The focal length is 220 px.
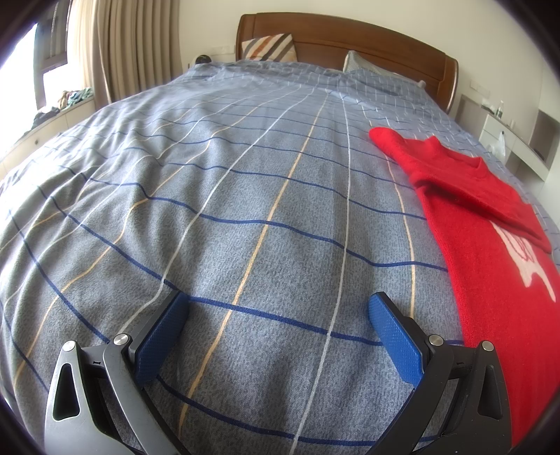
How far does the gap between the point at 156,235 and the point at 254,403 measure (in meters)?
0.103

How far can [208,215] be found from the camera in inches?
5.02

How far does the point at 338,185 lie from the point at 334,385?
0.139m

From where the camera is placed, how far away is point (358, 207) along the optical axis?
0.146 metres

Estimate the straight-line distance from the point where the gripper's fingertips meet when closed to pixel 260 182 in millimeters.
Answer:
76

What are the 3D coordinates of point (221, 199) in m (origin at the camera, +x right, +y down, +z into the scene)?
(-0.037, -0.022, 0.139)

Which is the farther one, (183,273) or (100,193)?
(100,193)

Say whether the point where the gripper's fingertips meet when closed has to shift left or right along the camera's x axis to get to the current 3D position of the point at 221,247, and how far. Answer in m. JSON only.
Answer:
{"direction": "left", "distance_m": 0.029}

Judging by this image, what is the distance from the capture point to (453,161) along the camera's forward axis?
0.851 feet

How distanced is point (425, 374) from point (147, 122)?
1.279 ft

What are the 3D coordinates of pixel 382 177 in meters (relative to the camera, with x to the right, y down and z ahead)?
(0.101, -0.052, 0.184)

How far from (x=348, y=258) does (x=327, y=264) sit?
0.53 inches

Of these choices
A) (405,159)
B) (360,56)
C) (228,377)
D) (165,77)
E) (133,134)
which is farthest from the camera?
(165,77)

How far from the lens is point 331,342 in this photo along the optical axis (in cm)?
7.9

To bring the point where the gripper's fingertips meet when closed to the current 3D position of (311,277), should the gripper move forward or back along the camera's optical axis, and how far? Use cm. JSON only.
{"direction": "back", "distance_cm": 2.9}

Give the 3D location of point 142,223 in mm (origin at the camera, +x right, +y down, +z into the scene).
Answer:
(-86, -6, 119)

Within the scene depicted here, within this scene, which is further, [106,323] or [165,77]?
[165,77]

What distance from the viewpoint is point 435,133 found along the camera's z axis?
1.310 ft

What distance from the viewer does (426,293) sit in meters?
0.096

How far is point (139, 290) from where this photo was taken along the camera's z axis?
0.288ft

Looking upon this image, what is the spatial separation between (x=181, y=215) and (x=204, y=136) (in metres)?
0.132

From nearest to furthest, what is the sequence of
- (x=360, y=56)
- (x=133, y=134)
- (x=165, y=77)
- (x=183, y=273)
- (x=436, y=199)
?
(x=183, y=273), (x=436, y=199), (x=133, y=134), (x=360, y=56), (x=165, y=77)

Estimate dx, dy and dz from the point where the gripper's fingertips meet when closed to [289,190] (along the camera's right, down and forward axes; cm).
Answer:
(0.9, -6.4, 1.9)

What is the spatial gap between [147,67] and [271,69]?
4.194 feet

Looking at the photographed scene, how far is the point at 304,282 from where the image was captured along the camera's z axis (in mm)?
99

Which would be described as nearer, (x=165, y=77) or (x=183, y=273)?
(x=183, y=273)

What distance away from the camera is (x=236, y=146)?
7.73 inches
